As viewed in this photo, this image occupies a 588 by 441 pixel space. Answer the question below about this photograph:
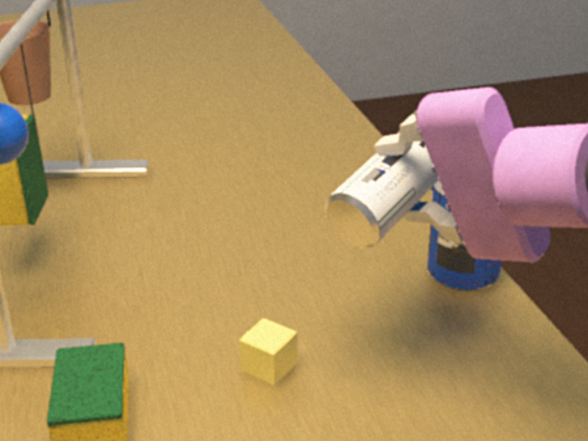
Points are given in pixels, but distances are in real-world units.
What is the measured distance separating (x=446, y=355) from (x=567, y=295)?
5.608 ft

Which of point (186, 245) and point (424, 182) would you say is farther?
point (186, 245)

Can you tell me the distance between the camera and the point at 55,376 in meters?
0.725

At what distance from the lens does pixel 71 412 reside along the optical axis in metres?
0.687

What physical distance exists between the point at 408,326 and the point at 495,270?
11.6cm

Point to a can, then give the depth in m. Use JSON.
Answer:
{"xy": [379, 195], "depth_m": 0.684}

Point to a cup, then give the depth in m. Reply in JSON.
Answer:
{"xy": [34, 64], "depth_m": 0.937}

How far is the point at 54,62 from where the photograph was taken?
148.3cm

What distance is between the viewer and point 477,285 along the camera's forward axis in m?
0.886

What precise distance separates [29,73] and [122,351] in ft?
1.187

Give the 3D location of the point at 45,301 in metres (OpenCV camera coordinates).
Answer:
(-0.255, 0.083, 0.884)

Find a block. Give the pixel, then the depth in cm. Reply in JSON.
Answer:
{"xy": [268, 351], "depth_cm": 75.7}

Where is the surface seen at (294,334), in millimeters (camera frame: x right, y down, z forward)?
(0, 101, 778)

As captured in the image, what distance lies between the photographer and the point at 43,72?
95.2 centimetres

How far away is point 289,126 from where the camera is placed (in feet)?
4.070

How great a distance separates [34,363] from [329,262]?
0.325 metres

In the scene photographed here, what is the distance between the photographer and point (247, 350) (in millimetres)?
771

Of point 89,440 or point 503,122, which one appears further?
point 89,440

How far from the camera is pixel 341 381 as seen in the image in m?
0.778

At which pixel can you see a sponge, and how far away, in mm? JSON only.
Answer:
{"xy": [89, 399], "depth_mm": 700}

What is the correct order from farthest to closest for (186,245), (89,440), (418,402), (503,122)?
1. (186,245)
2. (418,402)
3. (89,440)
4. (503,122)
